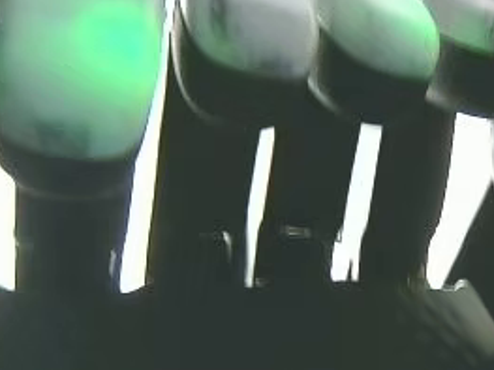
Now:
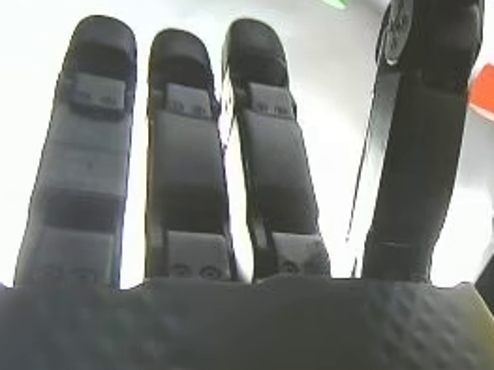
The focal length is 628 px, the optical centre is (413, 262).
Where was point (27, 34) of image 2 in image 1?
out of view
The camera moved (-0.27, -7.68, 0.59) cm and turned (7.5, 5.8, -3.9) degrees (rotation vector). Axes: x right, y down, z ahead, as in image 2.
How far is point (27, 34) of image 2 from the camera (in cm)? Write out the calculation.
Match in image 1: out of view, so can't triangulate
Depth by eye ≈ 34.9 cm
